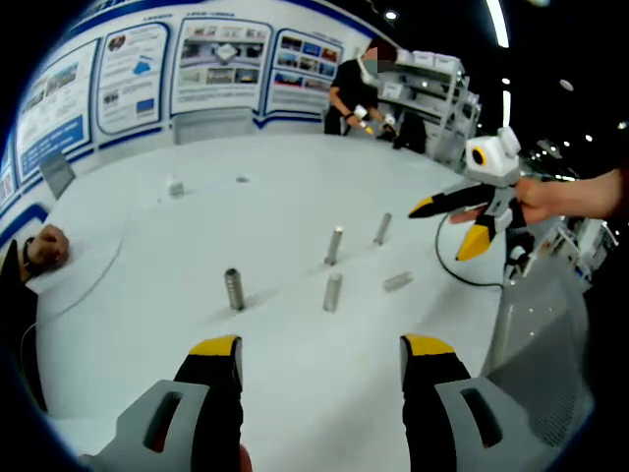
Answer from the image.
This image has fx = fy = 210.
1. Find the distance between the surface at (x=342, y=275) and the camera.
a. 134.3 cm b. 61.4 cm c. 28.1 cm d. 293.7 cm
c.
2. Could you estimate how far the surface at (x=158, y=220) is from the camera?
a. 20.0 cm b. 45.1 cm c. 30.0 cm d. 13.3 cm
c.
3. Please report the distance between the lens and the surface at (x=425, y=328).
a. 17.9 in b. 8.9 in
b.
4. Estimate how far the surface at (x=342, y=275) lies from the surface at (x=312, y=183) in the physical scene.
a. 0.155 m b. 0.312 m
b.
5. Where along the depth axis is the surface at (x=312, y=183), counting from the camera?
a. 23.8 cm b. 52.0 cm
b.
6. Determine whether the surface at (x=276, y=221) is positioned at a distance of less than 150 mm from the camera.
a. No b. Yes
a.
